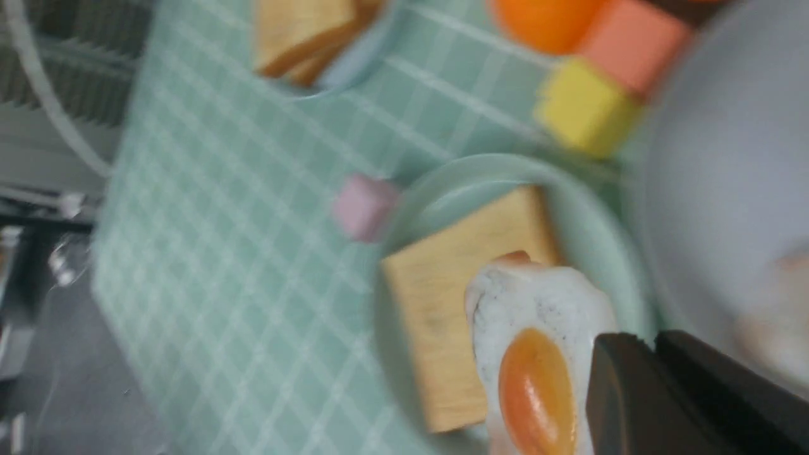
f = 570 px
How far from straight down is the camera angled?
43°

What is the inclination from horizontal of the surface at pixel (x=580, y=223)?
19°

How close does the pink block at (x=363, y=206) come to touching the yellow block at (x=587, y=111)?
124 millimeters

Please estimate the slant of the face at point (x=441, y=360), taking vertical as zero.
83°

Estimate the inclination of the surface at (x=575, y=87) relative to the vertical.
89°

